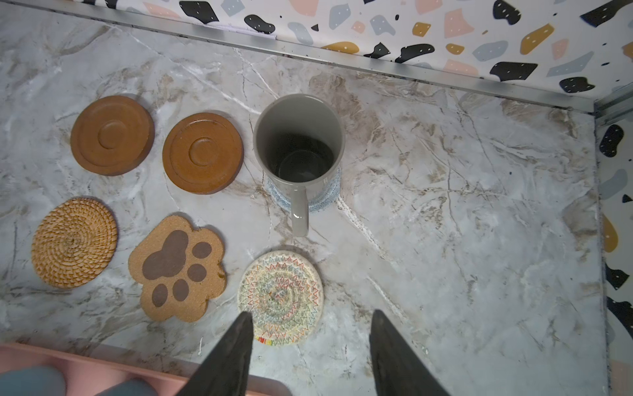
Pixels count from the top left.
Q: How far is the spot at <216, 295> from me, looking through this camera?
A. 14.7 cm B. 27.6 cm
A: B
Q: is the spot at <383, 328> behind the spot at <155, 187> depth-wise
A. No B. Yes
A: A
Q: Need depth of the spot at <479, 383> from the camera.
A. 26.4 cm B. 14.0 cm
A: A
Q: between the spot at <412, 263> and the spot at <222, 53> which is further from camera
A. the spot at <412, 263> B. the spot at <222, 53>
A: B
